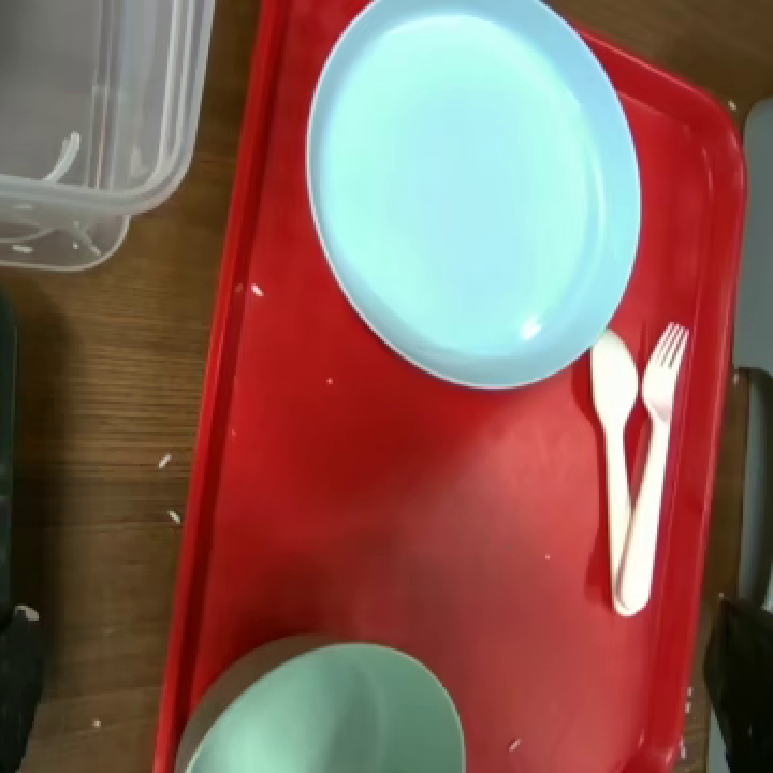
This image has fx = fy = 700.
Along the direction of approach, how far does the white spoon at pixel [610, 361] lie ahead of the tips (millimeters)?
Roughly 268 mm.
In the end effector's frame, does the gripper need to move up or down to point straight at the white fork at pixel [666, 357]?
To aim directly at the white fork at pixel [666, 357], the end effector must shift, in its own frame, down.
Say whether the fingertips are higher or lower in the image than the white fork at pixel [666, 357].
In the image, the fingertips appear lower than the white fork at pixel [666, 357].
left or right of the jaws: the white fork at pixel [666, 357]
Right, judging by the image.
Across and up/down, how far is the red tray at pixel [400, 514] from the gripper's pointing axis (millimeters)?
The sideways and vertical offset from the gripper's axis to the red tray at pixel [400, 514] is 12 mm to the right and 121 mm down.
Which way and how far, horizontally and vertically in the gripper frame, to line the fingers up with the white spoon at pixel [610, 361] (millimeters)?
The in-plane displacement from the gripper axis to the white spoon at pixel [610, 361] amounts to 125 mm to the right and 77 mm down.
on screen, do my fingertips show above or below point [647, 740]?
The fingertips appear above point [647, 740] in the image.
